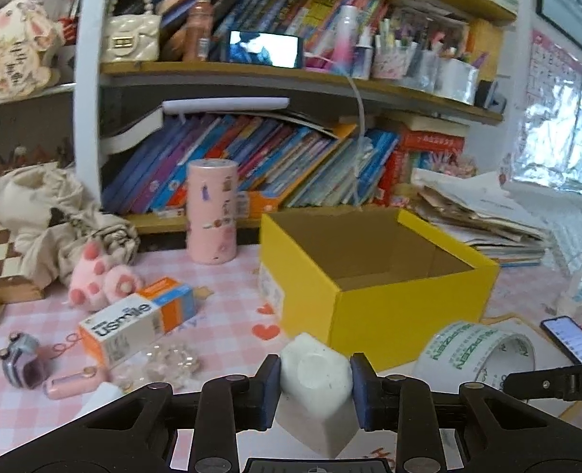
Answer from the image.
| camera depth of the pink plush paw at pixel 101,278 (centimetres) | 40.6 |
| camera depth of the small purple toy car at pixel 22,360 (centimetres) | 28.0 |
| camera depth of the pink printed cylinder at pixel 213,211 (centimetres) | 55.3 |
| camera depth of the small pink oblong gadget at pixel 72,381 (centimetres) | 29.3 |
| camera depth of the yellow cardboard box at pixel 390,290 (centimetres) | 32.5 |
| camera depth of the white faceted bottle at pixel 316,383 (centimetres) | 12.8 |
